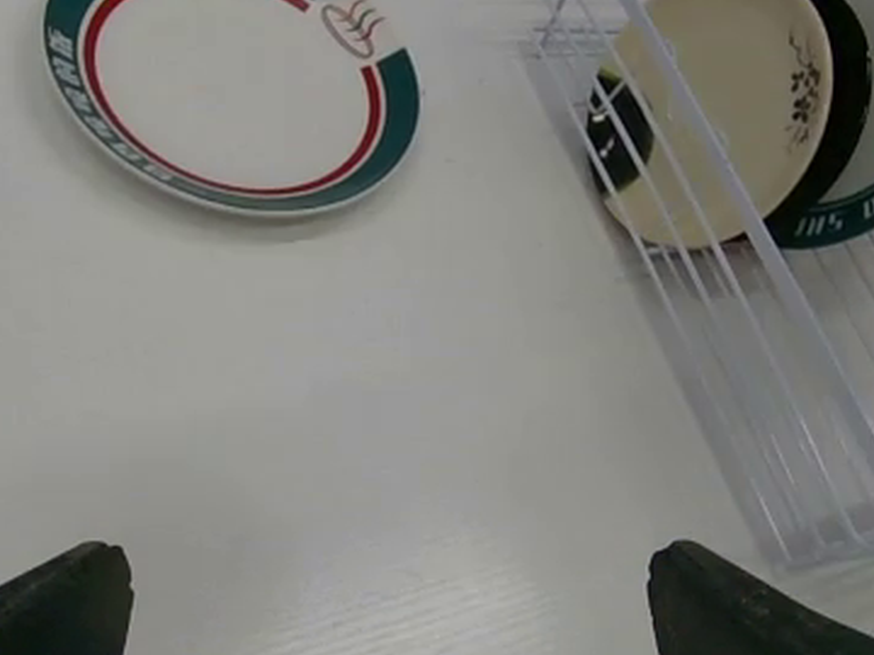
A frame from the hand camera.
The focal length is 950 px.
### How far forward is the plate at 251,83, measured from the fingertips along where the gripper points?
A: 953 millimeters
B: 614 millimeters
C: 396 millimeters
C

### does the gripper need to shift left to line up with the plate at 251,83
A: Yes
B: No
A

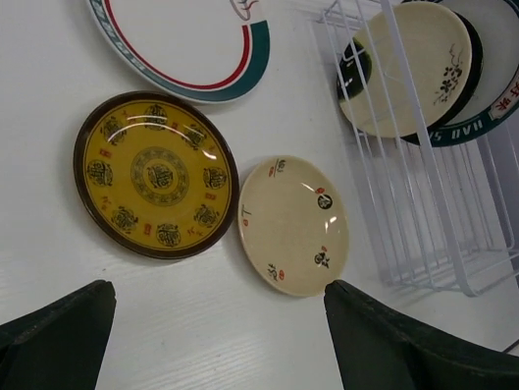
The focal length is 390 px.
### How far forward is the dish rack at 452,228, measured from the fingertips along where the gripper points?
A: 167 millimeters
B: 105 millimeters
A

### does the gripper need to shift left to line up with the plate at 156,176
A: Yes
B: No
A

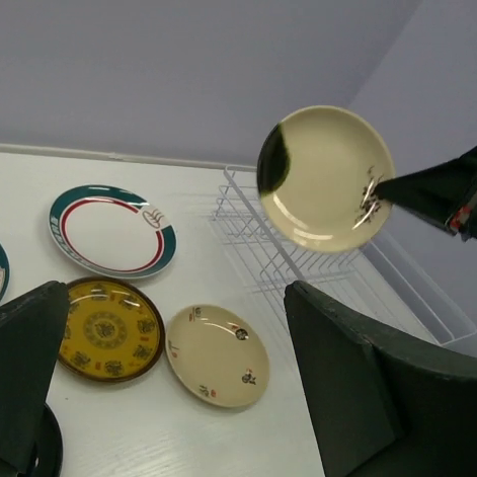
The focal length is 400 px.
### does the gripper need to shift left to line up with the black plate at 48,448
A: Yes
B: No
A

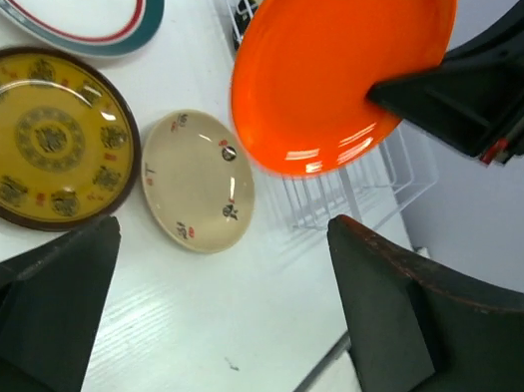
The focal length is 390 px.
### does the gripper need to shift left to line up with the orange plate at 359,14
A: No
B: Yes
A

